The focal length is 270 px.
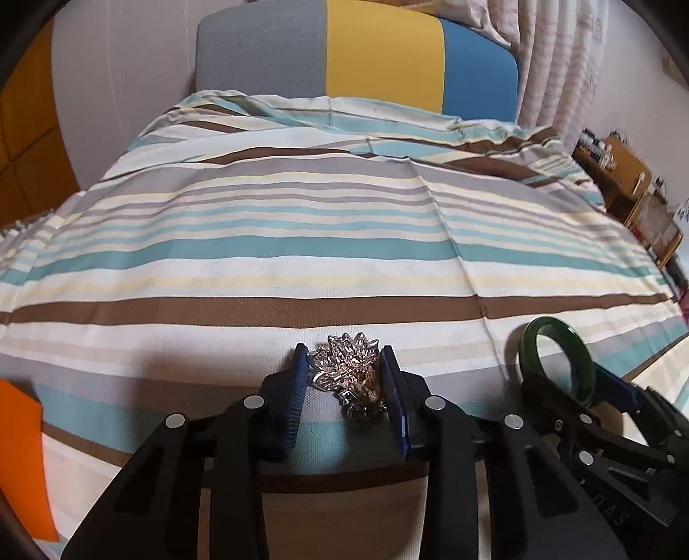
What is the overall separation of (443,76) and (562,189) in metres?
0.62

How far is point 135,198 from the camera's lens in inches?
7.61

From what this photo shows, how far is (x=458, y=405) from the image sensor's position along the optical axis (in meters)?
0.12

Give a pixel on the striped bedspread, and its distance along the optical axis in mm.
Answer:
[302,241], 171 mm

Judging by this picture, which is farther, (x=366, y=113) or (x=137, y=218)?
(x=366, y=113)

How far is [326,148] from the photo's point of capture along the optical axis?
1.012 feet

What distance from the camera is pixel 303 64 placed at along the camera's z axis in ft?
1.73

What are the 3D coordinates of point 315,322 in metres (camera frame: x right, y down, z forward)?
(-0.015, 0.018, 0.136)

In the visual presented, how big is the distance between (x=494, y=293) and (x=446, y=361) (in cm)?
7.0

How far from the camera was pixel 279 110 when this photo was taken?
551 millimetres

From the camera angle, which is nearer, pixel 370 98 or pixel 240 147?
pixel 240 147

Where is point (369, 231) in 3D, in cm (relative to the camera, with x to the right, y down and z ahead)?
(1.7, -4.0, 18.4)

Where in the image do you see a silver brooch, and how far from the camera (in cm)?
[347, 379], 11.4 cm

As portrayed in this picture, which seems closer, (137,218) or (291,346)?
(291,346)

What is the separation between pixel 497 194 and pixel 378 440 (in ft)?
0.91

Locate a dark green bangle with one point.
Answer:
(556, 358)

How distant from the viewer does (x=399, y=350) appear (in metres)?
0.13

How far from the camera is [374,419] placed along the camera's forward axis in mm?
108

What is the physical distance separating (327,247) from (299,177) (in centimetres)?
9.4

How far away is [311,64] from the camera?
20.99 inches

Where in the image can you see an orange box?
[20,452]
